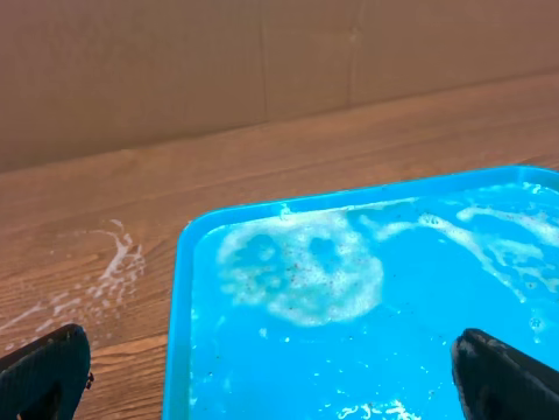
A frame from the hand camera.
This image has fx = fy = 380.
In camera coordinates, the spot at pixel <296, 89> has a depth of 0.612 meters.
The distance between the lens and the spot at pixel <23, 72> is 0.507 meters.
The image puts the spot at pixel <4, 316> at a depth of 0.321 meters.
